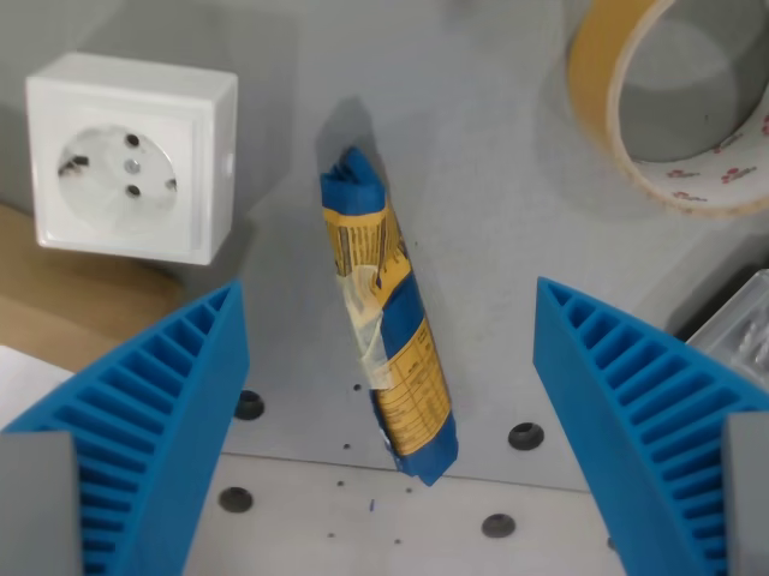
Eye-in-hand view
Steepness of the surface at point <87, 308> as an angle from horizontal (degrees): 86
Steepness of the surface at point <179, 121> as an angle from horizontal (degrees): 6
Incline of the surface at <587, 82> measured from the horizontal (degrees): 90
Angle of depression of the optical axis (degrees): 63
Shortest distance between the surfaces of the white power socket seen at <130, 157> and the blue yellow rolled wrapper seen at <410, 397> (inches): 1.3
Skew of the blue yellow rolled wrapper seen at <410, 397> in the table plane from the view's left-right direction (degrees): 74
